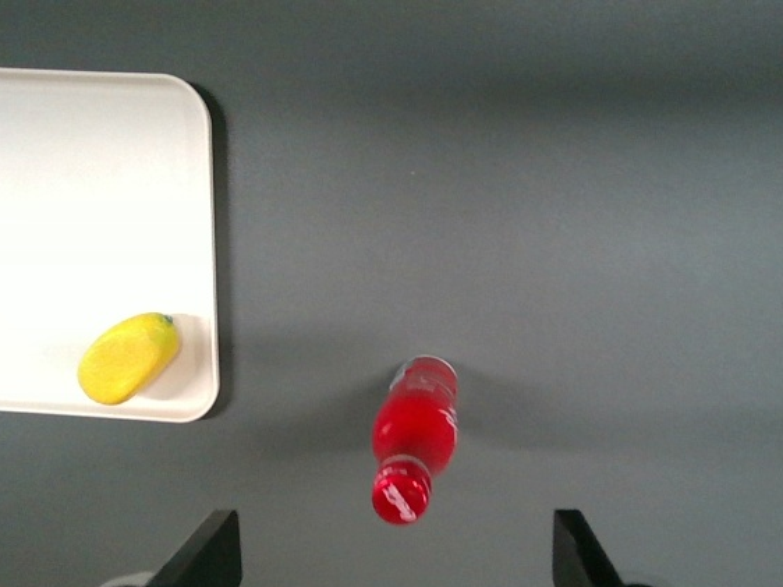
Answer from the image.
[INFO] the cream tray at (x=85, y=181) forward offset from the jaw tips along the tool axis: 27.5 centimeters
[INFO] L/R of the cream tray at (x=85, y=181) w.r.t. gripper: left
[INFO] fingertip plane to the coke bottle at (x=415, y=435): 13.9 centimeters
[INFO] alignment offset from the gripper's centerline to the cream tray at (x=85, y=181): left by 25.4 centimeters, then up by 13.8 centimeters
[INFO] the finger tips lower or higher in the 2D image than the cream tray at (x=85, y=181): lower
